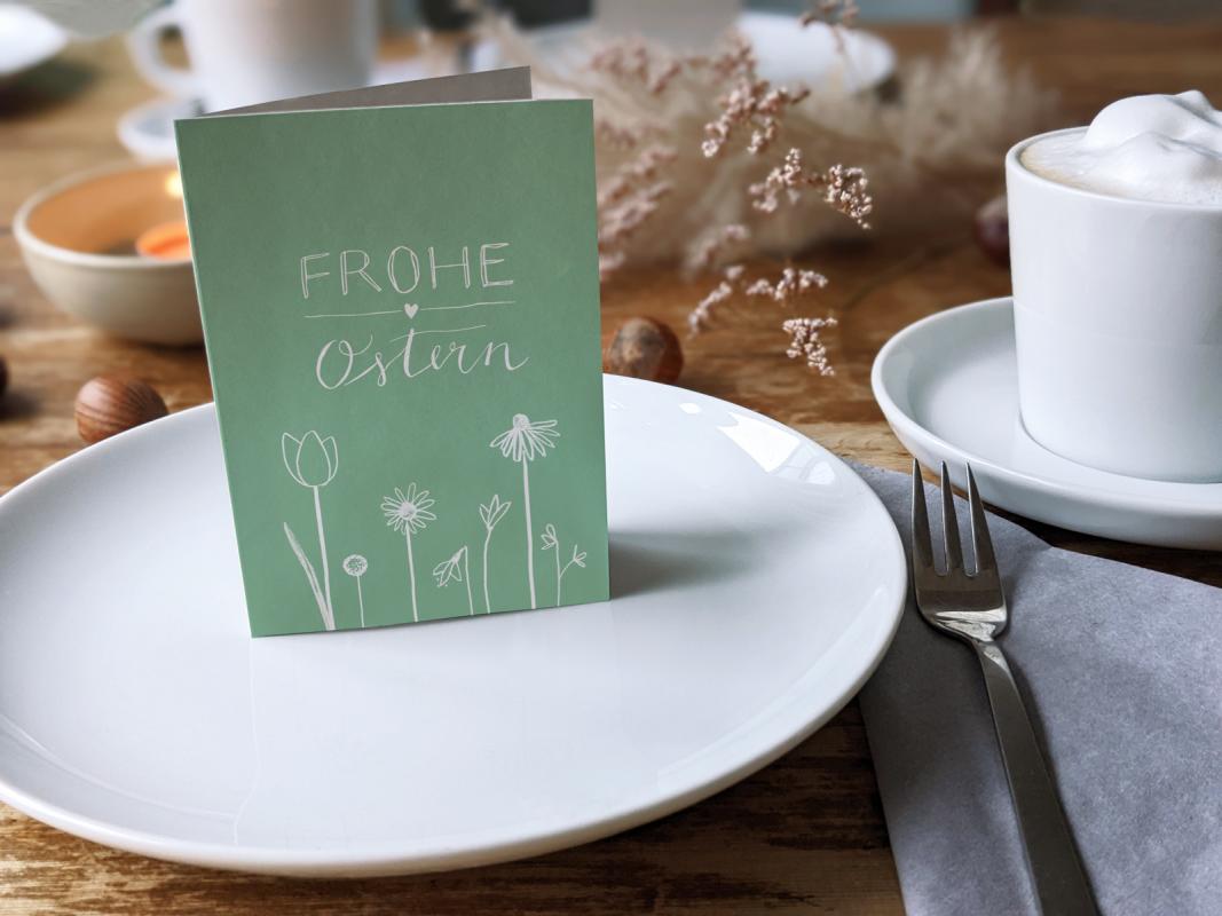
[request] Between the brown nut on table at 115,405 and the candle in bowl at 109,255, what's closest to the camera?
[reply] brown nut on table
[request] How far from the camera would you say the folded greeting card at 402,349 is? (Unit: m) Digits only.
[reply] 0.466
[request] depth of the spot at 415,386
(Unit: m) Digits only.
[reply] 0.470
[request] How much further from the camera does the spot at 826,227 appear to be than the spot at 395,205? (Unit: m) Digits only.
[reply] 0.293
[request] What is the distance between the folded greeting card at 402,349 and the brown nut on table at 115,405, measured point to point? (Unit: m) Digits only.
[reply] 0.168
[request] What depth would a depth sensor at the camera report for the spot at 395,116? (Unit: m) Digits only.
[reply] 0.448
